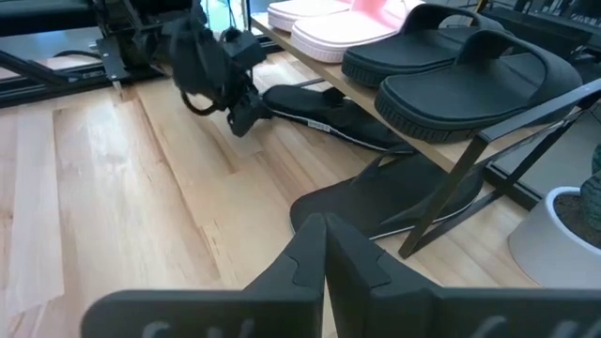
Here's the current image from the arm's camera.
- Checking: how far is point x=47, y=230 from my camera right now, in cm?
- approx. 35.0 centimetres
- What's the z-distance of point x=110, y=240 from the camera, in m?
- approx. 0.343 metres
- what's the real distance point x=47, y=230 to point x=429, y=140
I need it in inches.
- approx. 16.6 inches
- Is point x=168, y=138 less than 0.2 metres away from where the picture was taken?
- no
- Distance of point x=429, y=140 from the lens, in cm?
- approx. 24.8 centimetres
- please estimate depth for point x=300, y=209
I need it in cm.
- approx. 37.0 centimetres
